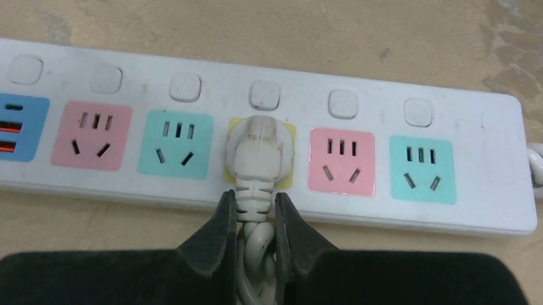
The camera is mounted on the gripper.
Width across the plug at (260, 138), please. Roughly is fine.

0.03m

